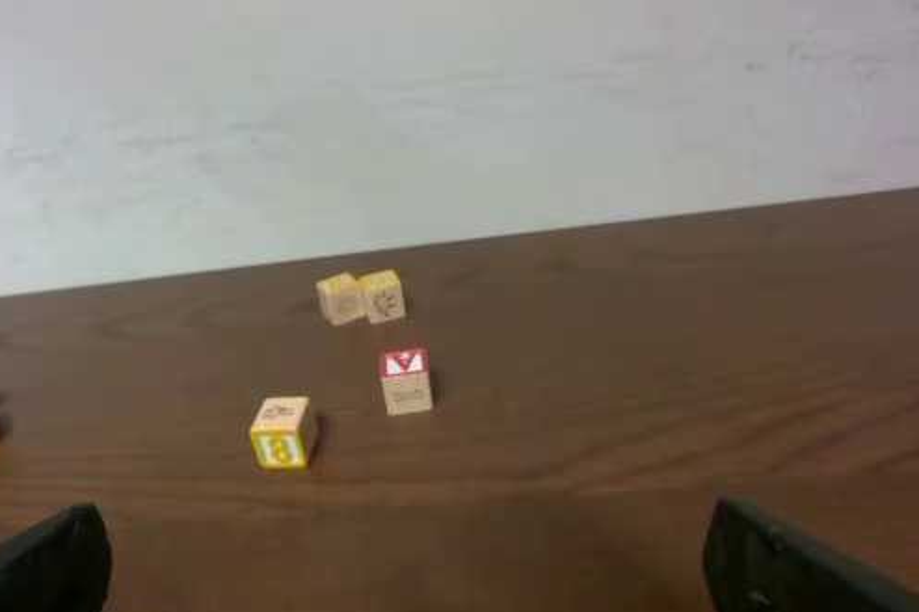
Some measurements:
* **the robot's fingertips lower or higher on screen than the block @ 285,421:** lower
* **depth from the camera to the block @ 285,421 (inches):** 13.9
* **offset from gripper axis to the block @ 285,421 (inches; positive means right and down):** (-2.6, 4.8)
